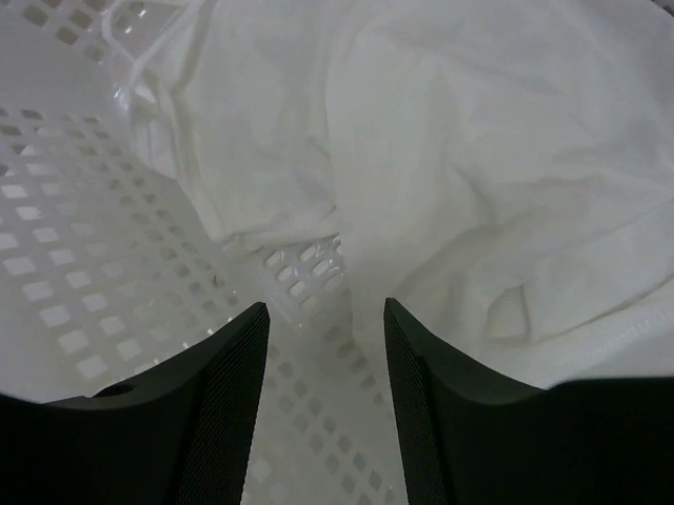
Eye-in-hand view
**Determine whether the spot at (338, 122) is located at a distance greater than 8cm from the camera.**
yes

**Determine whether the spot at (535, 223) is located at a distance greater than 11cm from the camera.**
yes

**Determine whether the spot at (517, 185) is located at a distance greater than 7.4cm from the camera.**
yes

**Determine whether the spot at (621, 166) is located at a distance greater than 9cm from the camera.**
yes

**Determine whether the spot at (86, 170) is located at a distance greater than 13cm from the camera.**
yes

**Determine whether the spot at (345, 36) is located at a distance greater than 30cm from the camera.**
no

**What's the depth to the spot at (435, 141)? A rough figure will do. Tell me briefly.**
19cm.

